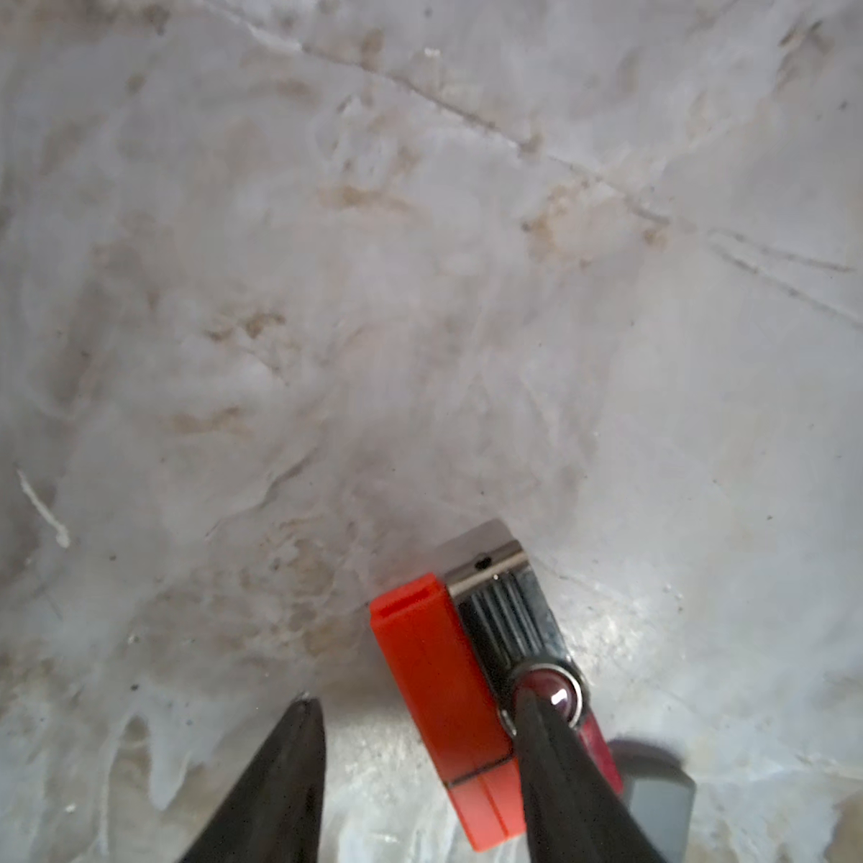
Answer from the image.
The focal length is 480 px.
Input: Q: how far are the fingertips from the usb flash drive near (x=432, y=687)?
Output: Around 0.5 cm
